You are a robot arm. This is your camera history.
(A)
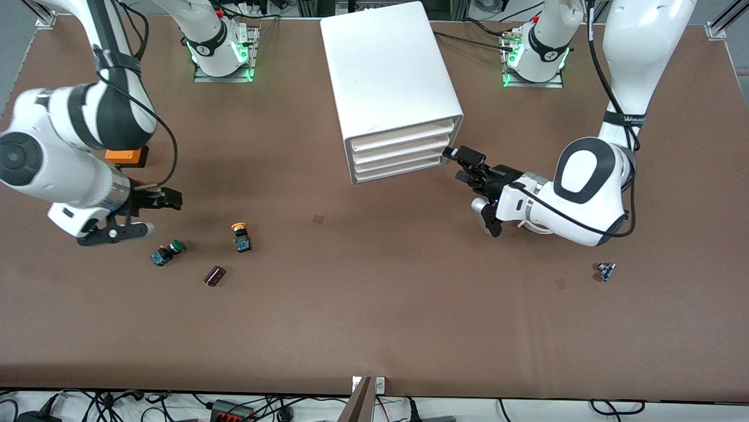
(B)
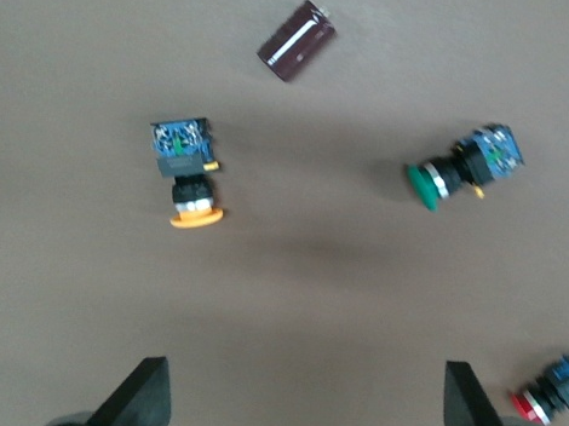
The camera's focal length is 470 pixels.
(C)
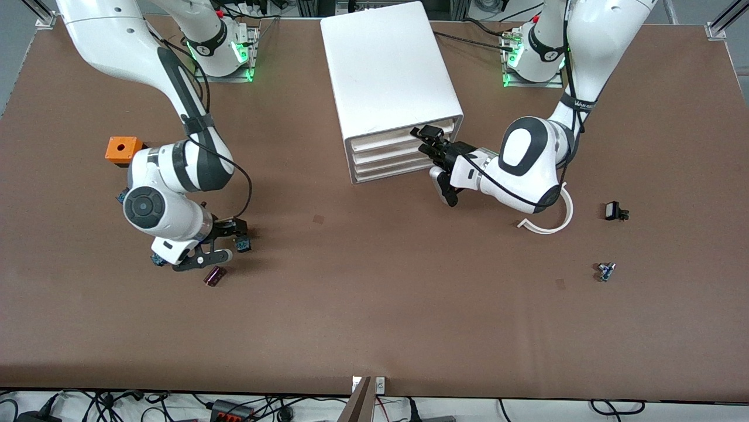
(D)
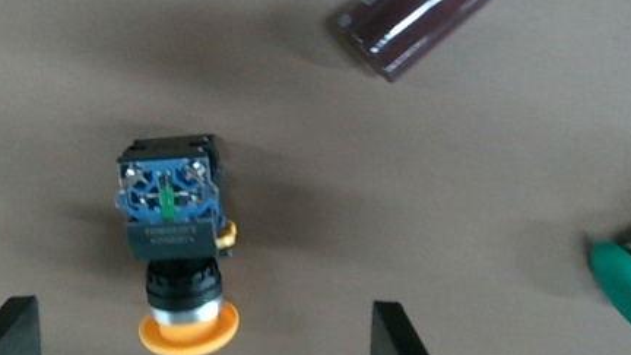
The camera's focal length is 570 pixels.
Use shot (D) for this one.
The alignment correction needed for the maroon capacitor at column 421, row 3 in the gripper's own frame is 6.8 centimetres right and 9.1 centimetres up.
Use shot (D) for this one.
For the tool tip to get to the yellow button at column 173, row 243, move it 1.6 centimetres left, 0.6 centimetres up and 4.1 centimetres forward.
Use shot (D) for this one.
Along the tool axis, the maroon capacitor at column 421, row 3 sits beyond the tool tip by 3.2 centimetres.
